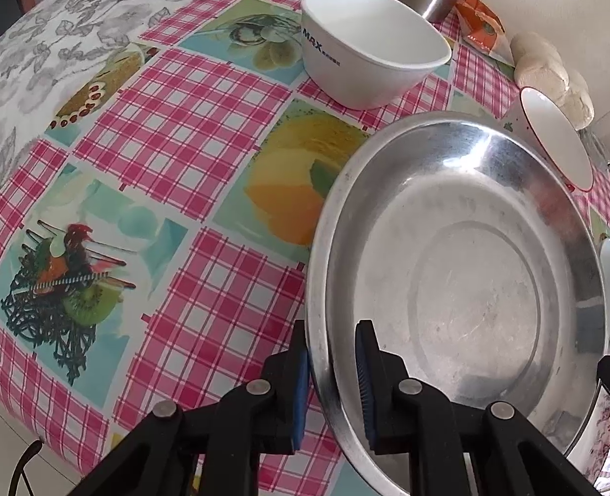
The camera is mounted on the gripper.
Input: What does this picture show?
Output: A black gripper is at the rim of a shiny metal basin on a table with a patterned covering, with bowls and other items behind it.
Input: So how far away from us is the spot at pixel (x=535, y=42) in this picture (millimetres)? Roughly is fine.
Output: Around 263 mm.
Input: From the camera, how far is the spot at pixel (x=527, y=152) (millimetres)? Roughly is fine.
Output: I'd estimate 159 mm.
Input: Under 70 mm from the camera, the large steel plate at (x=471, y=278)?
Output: Nope
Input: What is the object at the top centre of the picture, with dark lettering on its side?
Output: It is a white bowl.
